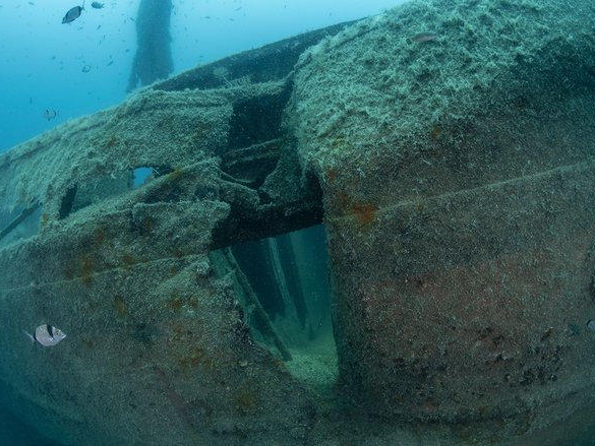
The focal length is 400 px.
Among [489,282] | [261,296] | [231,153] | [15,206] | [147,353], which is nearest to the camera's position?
[489,282]

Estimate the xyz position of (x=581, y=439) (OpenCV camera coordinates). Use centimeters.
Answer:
(212, 162, 300)

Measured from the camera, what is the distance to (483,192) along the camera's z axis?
2.48 meters

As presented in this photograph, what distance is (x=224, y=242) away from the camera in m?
3.37

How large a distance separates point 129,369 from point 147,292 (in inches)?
26.5

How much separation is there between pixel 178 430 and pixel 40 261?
76.8 inches

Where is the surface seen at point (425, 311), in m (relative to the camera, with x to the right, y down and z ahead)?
(0.79, 0.54, 2.45)

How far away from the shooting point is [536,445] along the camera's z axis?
273 centimetres

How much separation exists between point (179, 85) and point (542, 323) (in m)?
4.91

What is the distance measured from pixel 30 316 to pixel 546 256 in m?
4.41

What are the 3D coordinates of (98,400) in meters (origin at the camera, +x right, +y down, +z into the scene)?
(-1.72, 1.53, 3.39)

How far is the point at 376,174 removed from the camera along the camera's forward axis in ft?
8.28

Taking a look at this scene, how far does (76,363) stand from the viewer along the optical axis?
3.41 m

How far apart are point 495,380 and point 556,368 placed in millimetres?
426

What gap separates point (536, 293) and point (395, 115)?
142cm

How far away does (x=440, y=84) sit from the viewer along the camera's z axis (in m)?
2.64

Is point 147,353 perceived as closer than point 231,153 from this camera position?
Yes

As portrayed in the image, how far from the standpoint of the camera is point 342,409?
9.13 feet

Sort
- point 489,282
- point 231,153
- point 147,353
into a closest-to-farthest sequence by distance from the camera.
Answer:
point 489,282
point 147,353
point 231,153

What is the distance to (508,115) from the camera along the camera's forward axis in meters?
2.56

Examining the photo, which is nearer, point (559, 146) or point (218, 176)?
point (559, 146)

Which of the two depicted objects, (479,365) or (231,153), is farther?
(231,153)

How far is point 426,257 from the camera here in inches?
96.5
